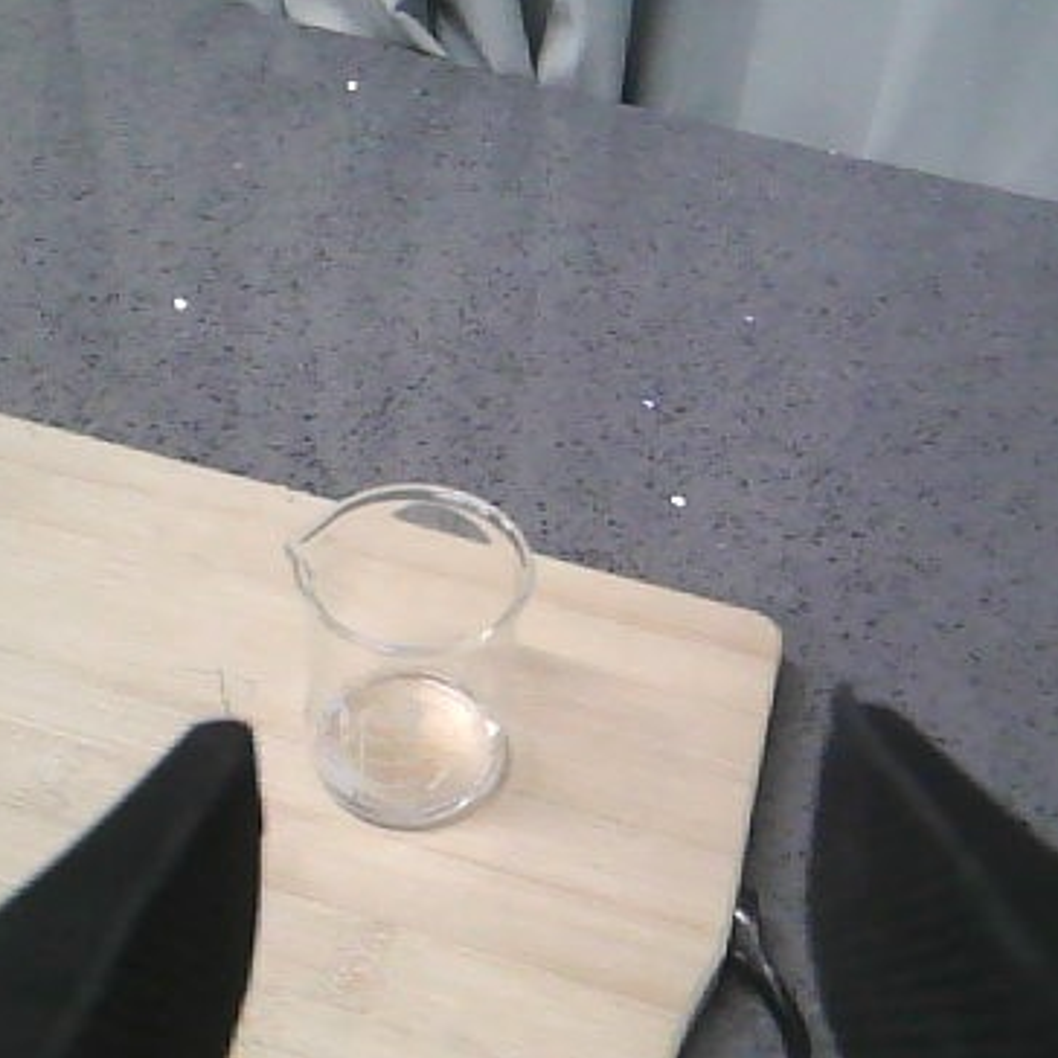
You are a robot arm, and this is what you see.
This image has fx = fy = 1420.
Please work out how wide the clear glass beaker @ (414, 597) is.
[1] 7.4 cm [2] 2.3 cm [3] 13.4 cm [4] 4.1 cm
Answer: [4]
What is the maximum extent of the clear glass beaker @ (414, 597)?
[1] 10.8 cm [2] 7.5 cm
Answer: [2]
